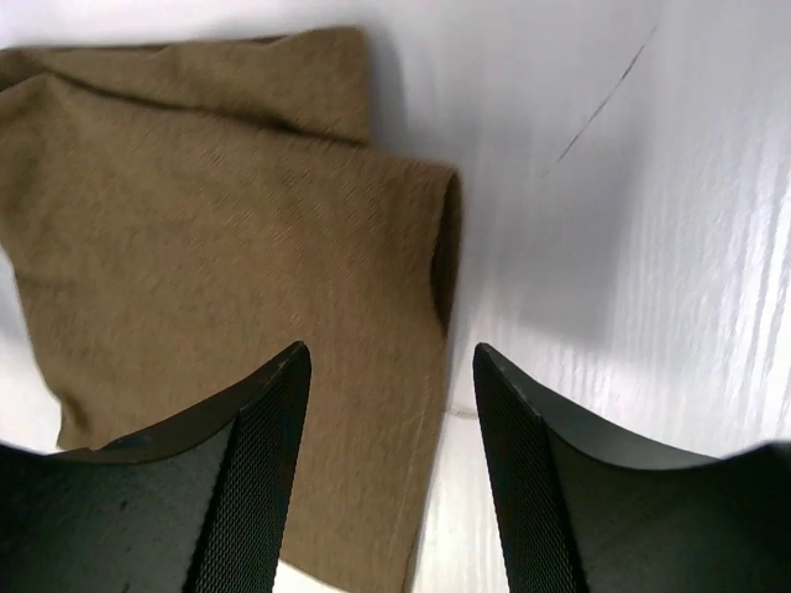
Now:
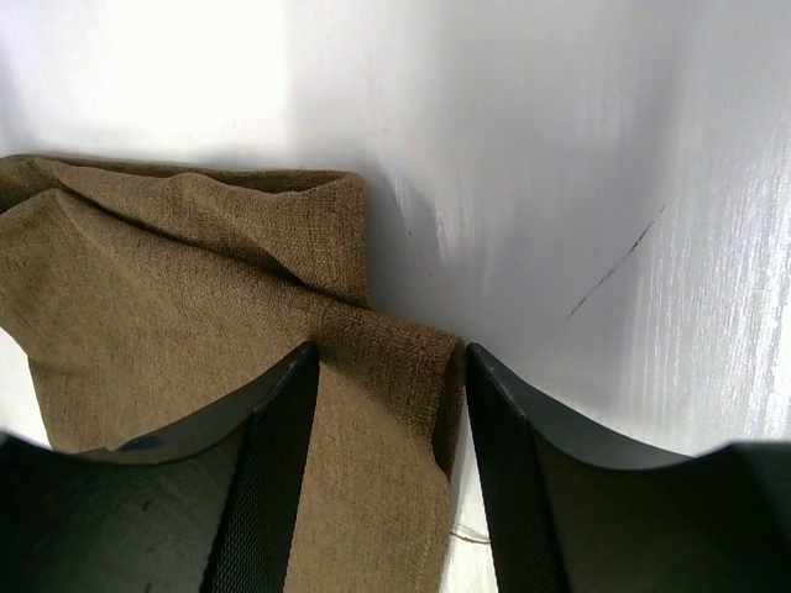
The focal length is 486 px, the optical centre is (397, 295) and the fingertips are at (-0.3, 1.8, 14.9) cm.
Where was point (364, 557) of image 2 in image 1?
[357, 448]
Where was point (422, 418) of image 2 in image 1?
[420, 263]
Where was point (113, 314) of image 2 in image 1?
[105, 216]
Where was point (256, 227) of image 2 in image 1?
[256, 75]
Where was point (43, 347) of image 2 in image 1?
[31, 257]
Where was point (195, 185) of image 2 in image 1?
[194, 49]
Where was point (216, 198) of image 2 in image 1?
[218, 51]
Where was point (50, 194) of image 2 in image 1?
[41, 80]
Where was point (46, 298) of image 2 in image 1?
[36, 199]
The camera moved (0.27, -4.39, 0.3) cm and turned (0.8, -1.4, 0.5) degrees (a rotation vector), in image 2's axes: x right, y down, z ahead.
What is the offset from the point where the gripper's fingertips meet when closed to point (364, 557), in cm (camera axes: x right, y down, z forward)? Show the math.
Same point in image 1: (357, 448)
Lens distortion: small
With the camera's turn undone = (357, 448) rotated by (-0.8, 1.4, -0.5) degrees = (370, 456)
Parallax in y = 456 − 557 = -101 px
Pixels from centre = 456 − 295 = 161 px
Depth = (focal length × move down − pixels from centre × move ahead) / parallax = (486 × (-4.39) − 161 × 0.3) / (-101) = (-2133.54 − 48.3) / (-101) = -2181.84 / (-101) = 21.6 cm
Right of the camera ≈ -1.5 cm
Down from the camera ≈ 11.8 cm
Offset = (right, down, depth) − fingertips = (-1.5, 11.8, 21.6) − (-0.3, 1.8, 14.9) = (-1.2, 10.0, 6.7) cm
Would closing now pinch that exact spot? no
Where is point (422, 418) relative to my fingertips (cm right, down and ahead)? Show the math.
Same point in image 1: (420, 263)
Lens distortion: small
With the camera's turn undone = (420, 263) rotated by (-0.8, 1.4, -0.5) degrees = (432, 270)
Parallax in y = 270 − 418 = -148 px
Pixels from centre = 270 − 295 = -25 px
Depth = (focal length × move down − pixels from centre × move ahead) / parallax = (486 × (-4.39) − (-25) × 0.3) / (-148) = (-2133.54 − (-7.5)) / (-148) = -2126.04 / (-148) = 14.4 cm
Right of the camera = (x − centre x) × depth / focal length = (422 − 397) × 14.4 / 486 = 0.7 cm
Down from the camera = (y − centre y) × depth / focal length = (418 − 295) × 14.4 / 486 = 3.6 cm
Offset = (right, down, depth) − fingertips = (0.7, 3.6, 14.4) − (-0.3, 1.8, 14.9) = (1.0, 1.8, -0.5) cm
Would closing now pinch that exact spot? yes
